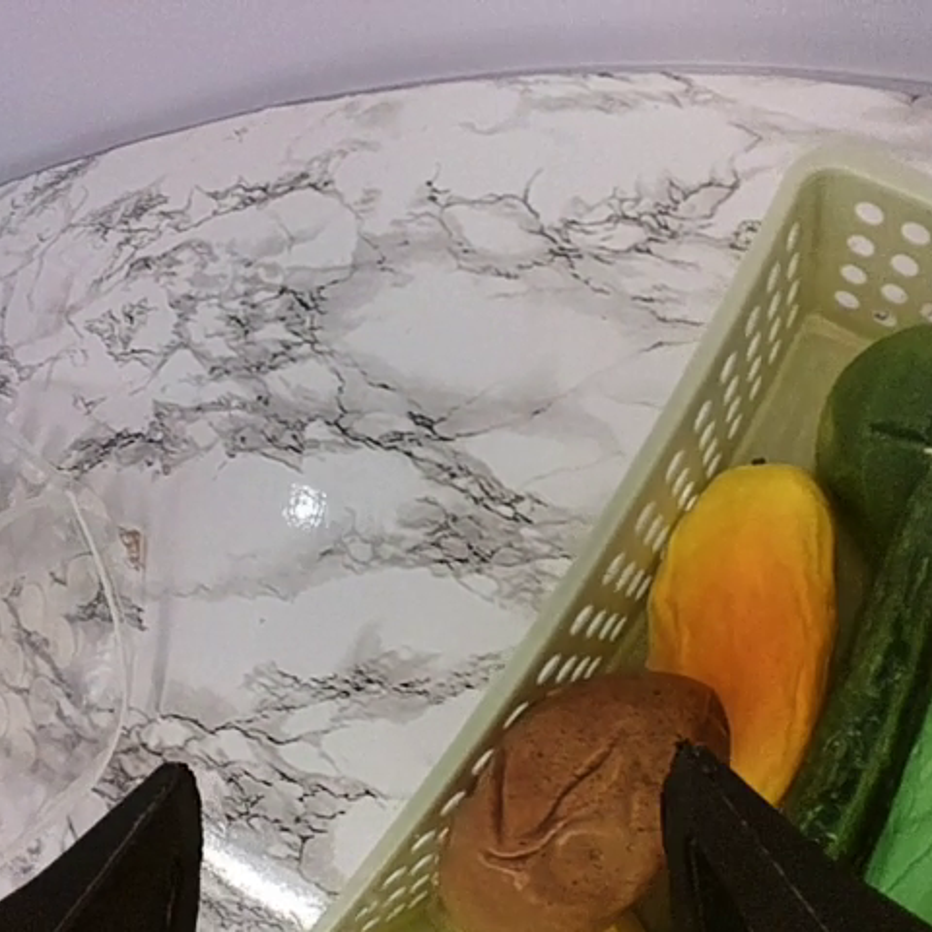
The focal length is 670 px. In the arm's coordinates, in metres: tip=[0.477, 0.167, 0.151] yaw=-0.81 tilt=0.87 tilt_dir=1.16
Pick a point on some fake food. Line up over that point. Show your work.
Fake food: at (746, 604)
Going straight down, the gripper lands at: (514, 764)
Error right in the image: about 0.053 m
Error up in the image: about 0.034 m
Image right, in the arm's axes = (cos(yaw), sin(yaw)) = (cos(-0.81), sin(-0.81)) = (0.689, -0.724)
Image up, in the arm's axes = (-sin(yaw), cos(yaw)) = (0.724, 0.689)
Move = error right * image right + error up * image up = 0.053 * (0.689, -0.724) + 0.034 * (0.724, 0.689) = (0.061, -0.015) m
Goal = tip + move = (0.477, 0.167) + (0.061, -0.015) = (0.538, 0.152) m
Distance to move = sqrt(0.061^2 + (-0.015)^2) = 0.063 m
Already lined up (within 0.02 m)? 0.063 >= 0.02, so no
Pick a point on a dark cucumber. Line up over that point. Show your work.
Dark cucumber: at (892, 643)
Going straight down, the gripper lands at: (514, 764)
Error right in the image: about 0.088 m
Error up in the image: about 0.018 m
Image right, in the arm's axes = (cos(yaw), sin(yaw)) = (cos(-0.81), sin(-0.81)) = (0.689, -0.724)
Image up, in the arm's axes = (-sin(yaw), cos(yaw)) = (0.724, 0.689)
Move = error right * image right + error up * image up = 0.088 * (0.689, -0.724) + 0.018 * (0.724, 0.689) = (0.074, -0.051) m
Goal = tip + move = (0.477, 0.167) + (0.074, -0.051) = (0.551, 0.116) m
Distance to move = sqrt(0.074^2 + (-0.051)^2) = 0.090 m
Already lined up (within 0.02 m)? 0.090 >= 0.02, so no
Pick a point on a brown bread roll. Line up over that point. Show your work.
Brown bread roll: at (581, 797)
Going straight down, the gripper lands at: (514, 764)
Error right in the image: about 0.015 m
Error up in the image: about -0.006 m
Image right, in the arm's axes = (cos(yaw), sin(yaw)) = (cos(-0.81), sin(-0.81)) = (0.689, -0.724)
Image up, in the arm's axes = (-sin(yaw), cos(yaw)) = (0.724, 0.689)
Move = error right * image right + error up * image up = 0.015 * (0.689, -0.724) + (-0.006) * (0.724, 0.689) = (0.006, -0.015) m
Goal = tip + move = (0.477, 0.167) + (0.006, -0.015) = (0.483, 0.152) m
Distance to move = sqrt(0.006^2 + (-0.015)^2) = 0.016 m
Already lined up (within 0.02 m)? 0.016 < 0.02, so yes
